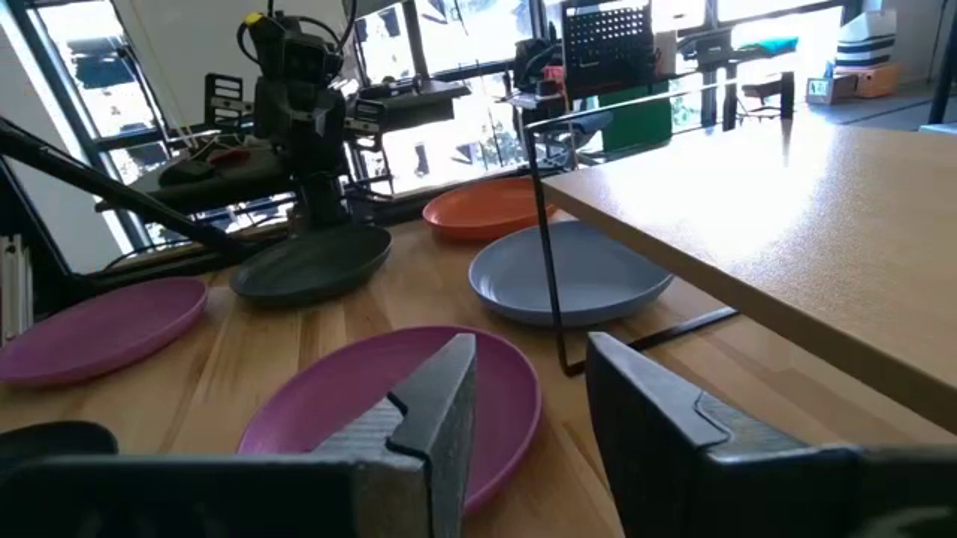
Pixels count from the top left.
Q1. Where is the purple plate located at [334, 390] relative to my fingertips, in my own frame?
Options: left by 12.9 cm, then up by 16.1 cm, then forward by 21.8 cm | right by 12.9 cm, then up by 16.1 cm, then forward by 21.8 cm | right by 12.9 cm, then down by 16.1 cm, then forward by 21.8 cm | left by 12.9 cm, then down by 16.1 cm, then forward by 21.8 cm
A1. left by 12.9 cm, then down by 16.1 cm, then forward by 21.8 cm

